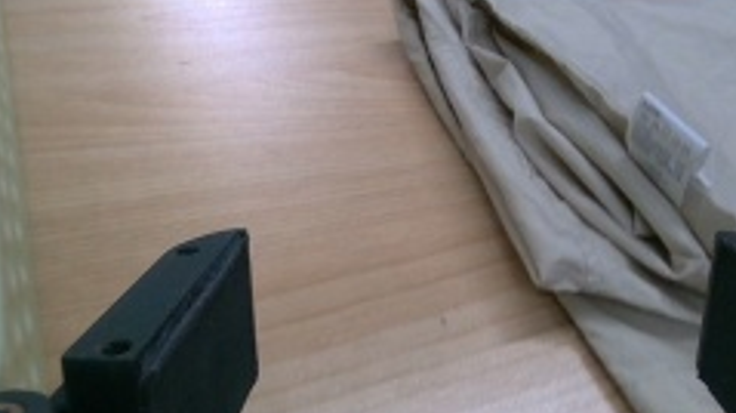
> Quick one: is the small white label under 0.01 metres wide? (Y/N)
N
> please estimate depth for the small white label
I'd say 0.192 metres.
